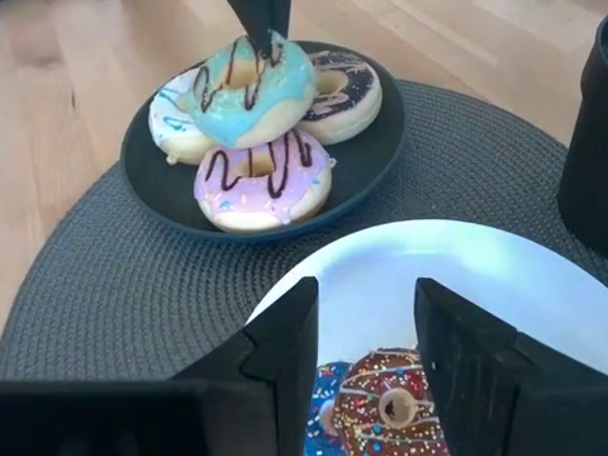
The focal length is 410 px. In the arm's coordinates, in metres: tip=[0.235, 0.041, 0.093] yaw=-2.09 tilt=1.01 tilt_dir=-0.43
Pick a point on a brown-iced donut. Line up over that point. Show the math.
Brown-iced donut: at (389, 404)
Where the gripper would land: (385, 373)
Gap right in the image ≈ 0.001 m
Gap up in the image ≈ -0.011 m
Image right, in the arm's axes = (cos(yaw), sin(yaw)) = (cos(-2.09), sin(-2.09)) = (-0.496, -0.868)
Image up, in the arm's axes = (-sin(yaw), cos(yaw)) = (0.868, -0.496)
Move = gap right · image right + gap up · image up = 0.001 · (-0.496, -0.868) + (-0.011) · (0.868, -0.496) = (-0.010, 0.005) m
Target = tip + move = (0.235, 0.041) + (-0.010, 0.005) = (0.225, 0.046) m
Length of the move = √((-0.010)² + 0.005²) = 0.011 m
Lined up before the move (within 0.02 m)? 0.011 < 0.02, so yes
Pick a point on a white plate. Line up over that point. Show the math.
White plate: at (526, 274)
Where the gripper would land: (385, 373)
Gap right in the image ≈ 0.077 m
Gap up in the image ≈ 0.059 m
Image right, in the arm's axes = (cos(yaw), sin(yaw)) = (cos(-2.09), sin(-2.09)) = (-0.496, -0.868)
Image up, in the arm's axes = (-sin(yaw), cos(yaw)) = (0.868, -0.496)
Move = gap right · image right + gap up · image up = 0.077 · (-0.496, -0.868) + 0.059 · (0.868, -0.496) = (0.013, -0.096) m
Target = tip + move = (0.235, 0.041) + (0.013, -0.096) = (0.248, -0.055) m
Length of the move = √(0.013² + (-0.096)²) = 0.097 m
Lined up before the move (within 0.02 m)? 0.097 ≥ 0.02, so no
